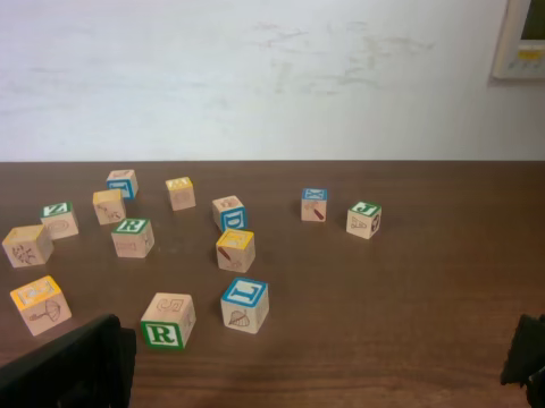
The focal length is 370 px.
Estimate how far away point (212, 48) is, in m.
0.54
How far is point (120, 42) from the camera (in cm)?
53.0
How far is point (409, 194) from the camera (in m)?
0.53
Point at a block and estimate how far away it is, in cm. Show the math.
Position in the image: (40, 300)
Endpoints: (30, 283), (52, 326)
Size in pixels = √((52 - 30)² + (326 - 283)²) = 48 px
True size ≈ 4.1 cm
Distance from the camera = focal length × true size / size in pixels = 370 × 4.1 / 48 = 31.6 cm
